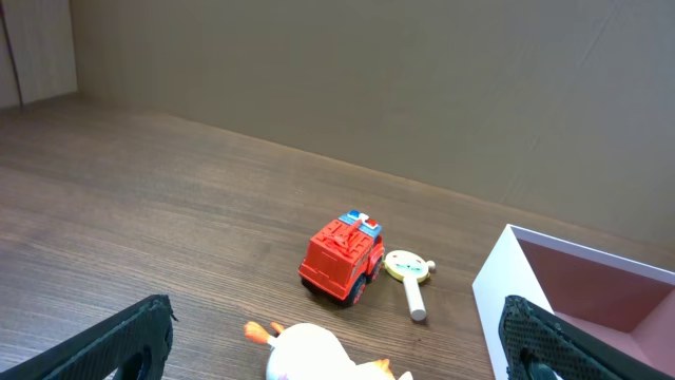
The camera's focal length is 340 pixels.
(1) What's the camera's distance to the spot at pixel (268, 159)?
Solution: around 56.6 cm
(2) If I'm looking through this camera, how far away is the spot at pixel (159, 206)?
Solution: around 39.7 cm
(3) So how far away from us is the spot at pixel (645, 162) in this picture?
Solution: around 55.7 cm
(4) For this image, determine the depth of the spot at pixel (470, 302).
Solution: around 37.8 cm
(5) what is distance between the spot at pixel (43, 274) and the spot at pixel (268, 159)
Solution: around 33.4 cm
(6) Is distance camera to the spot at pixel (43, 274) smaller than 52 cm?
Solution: yes
